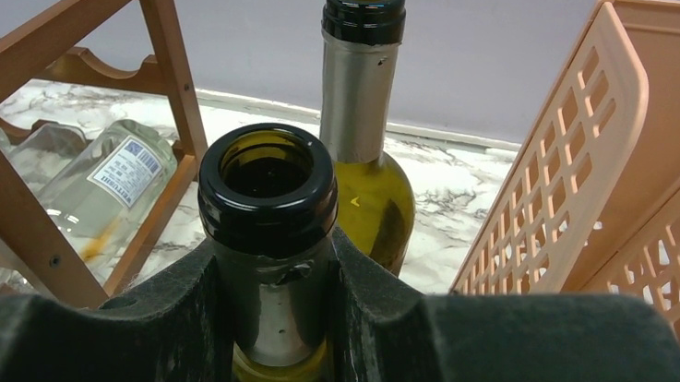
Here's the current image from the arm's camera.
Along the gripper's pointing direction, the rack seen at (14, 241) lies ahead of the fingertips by 4 cm.
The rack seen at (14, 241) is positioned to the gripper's left.
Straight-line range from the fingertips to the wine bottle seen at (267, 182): 6 cm.
